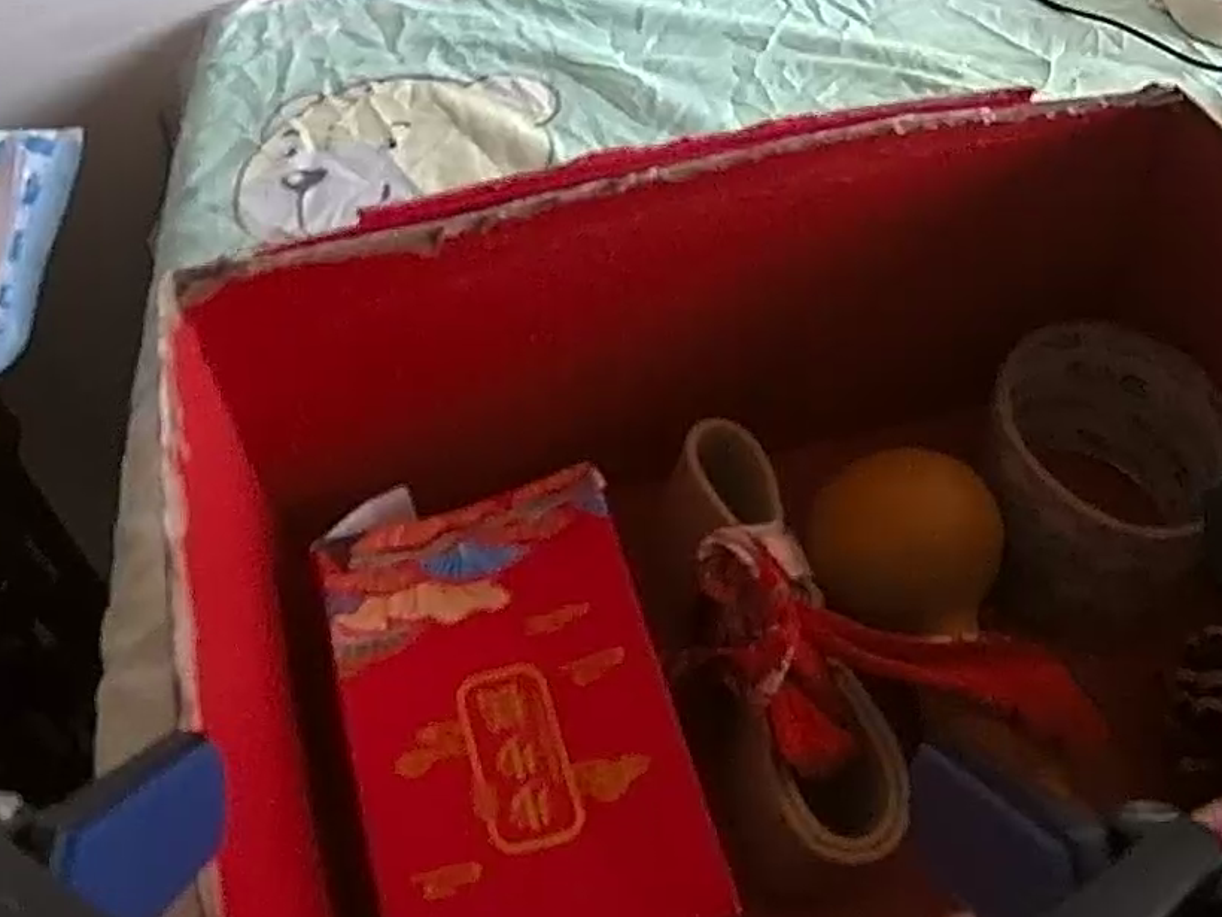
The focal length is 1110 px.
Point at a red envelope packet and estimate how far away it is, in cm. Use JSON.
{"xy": [532, 723], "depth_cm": 26.9}
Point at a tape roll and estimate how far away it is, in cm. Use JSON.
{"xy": [1113, 455], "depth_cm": 35.3}
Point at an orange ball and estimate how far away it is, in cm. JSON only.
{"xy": [905, 530], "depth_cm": 29.2}
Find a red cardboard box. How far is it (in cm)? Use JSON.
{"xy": [398, 321], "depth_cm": 28.0}
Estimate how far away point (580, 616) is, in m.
0.28
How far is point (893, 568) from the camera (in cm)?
29.1
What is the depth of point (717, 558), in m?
0.29
